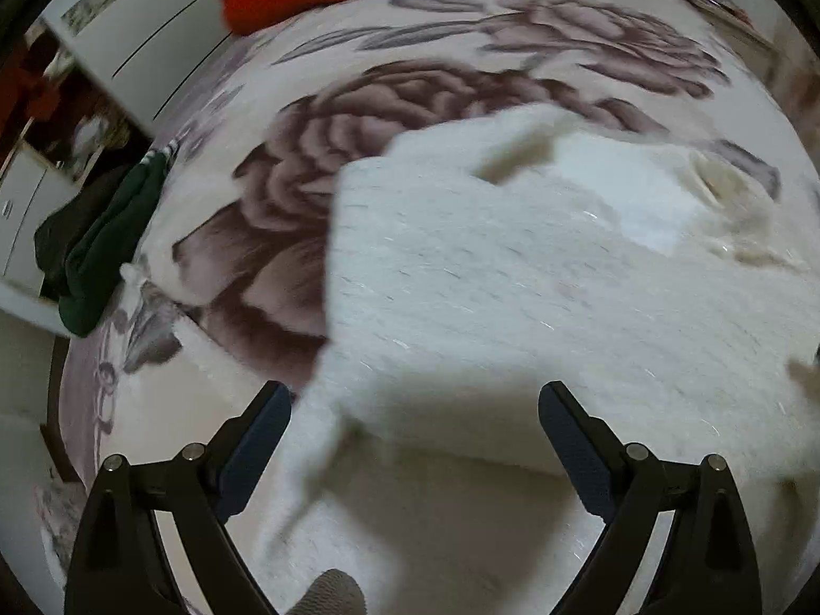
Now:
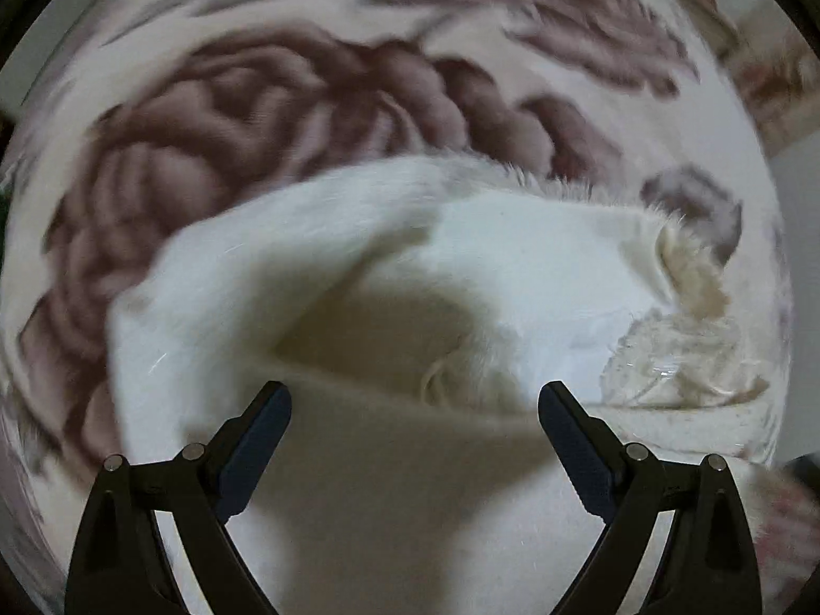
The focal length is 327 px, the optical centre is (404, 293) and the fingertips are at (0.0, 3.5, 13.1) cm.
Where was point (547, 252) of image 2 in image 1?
[624, 165]
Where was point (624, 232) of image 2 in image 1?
[672, 160]
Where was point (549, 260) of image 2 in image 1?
[626, 169]
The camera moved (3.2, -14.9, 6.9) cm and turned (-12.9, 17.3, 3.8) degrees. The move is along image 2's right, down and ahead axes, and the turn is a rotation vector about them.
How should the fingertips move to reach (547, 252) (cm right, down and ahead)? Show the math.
In image 1: (624, 165)
Lens distortion: too large to triangulate
Estimated depth ≈ 15.5 cm
Right of the camera ≈ 7.3 cm
Down from the camera ≈ -2.1 cm
From the fingertips = (right, down, depth) - fingertips = (7.3, -2.1, 15.5) - (0.0, 3.5, 13.1) = (7.3, -5.6, 2.4) cm
Between the fingers? no
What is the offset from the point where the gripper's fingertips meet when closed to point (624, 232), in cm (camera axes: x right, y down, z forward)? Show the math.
In image 1: (672, 160)
Lens distortion: too large to triangulate
Estimated depth ≈ 16.2 cm
Right of the camera ≈ 13.3 cm
Down from the camera ≈ -3.7 cm
From the fingertips = (right, down, depth) - fingertips = (13.3, -3.7, 16.2) - (0.0, 3.5, 13.1) = (13.3, -7.2, 3.1) cm
Between the fingers? no
